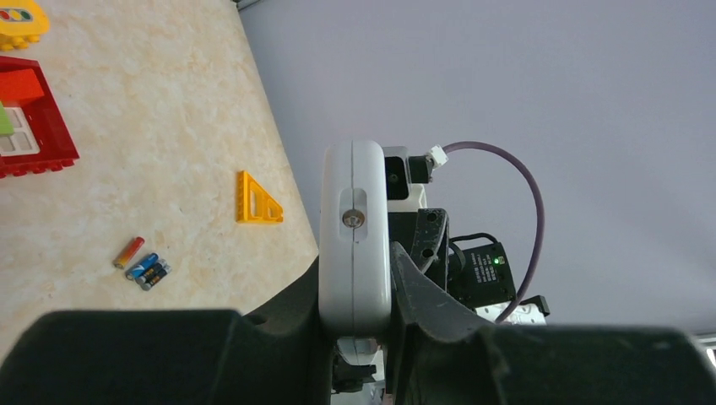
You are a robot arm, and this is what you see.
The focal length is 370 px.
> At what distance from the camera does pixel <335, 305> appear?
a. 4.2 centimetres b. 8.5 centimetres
b
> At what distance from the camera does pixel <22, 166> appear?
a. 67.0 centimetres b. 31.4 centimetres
b
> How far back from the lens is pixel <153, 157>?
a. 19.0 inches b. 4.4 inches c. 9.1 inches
a
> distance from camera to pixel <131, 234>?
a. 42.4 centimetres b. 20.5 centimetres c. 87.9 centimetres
a
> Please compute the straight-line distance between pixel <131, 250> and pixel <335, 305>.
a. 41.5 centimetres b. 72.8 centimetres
a
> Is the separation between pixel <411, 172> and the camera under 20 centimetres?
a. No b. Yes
a
